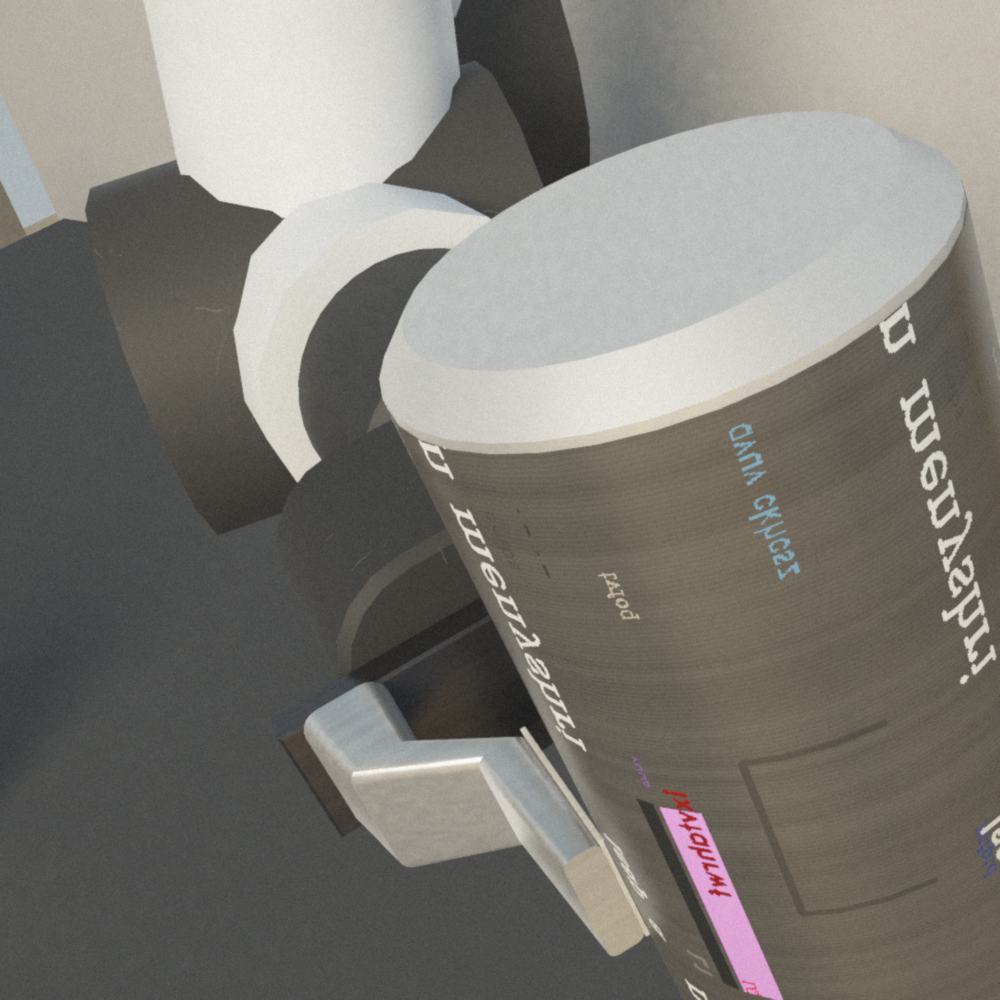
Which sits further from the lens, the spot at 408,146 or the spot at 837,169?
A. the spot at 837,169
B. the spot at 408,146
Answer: B. the spot at 408,146
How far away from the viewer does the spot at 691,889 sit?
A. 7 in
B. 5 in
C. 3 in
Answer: B. 5 in
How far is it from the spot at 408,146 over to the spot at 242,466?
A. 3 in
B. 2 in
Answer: A. 3 in
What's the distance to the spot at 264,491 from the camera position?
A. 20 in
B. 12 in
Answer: B. 12 in
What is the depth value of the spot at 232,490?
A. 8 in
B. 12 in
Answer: B. 12 in
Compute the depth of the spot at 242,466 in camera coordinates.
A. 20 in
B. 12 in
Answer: B. 12 in
